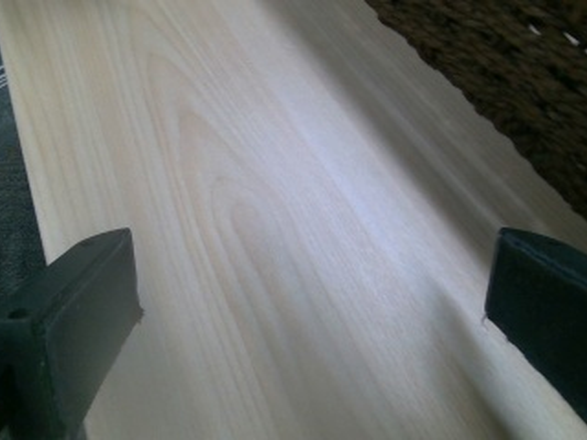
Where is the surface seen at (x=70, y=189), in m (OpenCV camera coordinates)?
(-0.091, -0.012, 0.157)

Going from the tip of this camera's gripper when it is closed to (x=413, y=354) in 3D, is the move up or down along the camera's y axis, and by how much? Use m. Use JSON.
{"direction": "down", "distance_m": 0.032}

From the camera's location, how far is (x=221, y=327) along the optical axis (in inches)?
4.99

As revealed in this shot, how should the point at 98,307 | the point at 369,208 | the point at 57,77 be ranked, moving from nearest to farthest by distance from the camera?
the point at 98,307 → the point at 369,208 → the point at 57,77

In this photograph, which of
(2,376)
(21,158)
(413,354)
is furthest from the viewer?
(21,158)

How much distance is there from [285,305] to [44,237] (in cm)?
9.8

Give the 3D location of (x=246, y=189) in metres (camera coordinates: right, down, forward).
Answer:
(-0.017, -0.011, 0.147)

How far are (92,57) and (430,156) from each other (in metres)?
0.164

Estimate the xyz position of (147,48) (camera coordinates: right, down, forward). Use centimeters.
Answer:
(-7.0, -8.2, 18.7)

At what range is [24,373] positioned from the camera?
0.056 m

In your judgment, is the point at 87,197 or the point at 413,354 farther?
the point at 87,197

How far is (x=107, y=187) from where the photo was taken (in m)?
0.155

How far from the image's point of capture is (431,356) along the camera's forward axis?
0.116 metres

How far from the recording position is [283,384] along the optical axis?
0.117m

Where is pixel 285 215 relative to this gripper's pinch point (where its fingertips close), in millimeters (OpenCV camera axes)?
(-6, -8, 28)

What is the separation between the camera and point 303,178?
14.5 cm

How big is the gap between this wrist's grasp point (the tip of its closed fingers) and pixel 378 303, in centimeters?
3.2

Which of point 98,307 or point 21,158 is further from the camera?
point 21,158

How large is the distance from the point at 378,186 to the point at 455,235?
1.17 inches

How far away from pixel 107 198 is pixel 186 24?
9.6 cm

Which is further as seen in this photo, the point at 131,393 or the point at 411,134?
the point at 411,134

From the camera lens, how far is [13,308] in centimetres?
5.8

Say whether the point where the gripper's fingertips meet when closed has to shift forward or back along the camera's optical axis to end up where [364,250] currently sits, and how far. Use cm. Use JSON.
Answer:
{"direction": "forward", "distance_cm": 1.9}

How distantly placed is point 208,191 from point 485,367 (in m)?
0.106

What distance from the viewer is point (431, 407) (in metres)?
0.110

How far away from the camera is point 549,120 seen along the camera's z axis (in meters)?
0.120

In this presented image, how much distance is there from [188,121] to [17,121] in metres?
0.086
